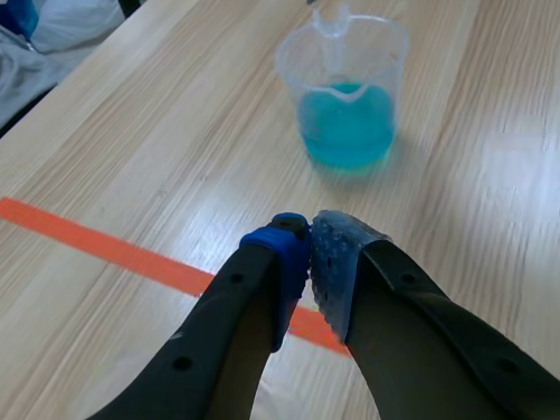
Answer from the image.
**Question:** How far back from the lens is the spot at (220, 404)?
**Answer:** 2.7 inches

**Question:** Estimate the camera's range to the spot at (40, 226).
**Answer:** 14.4 inches

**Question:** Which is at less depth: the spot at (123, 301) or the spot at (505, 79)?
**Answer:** the spot at (123, 301)

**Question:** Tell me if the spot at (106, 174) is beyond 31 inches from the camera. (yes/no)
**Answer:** no

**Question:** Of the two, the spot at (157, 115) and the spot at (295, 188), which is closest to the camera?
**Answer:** the spot at (295, 188)

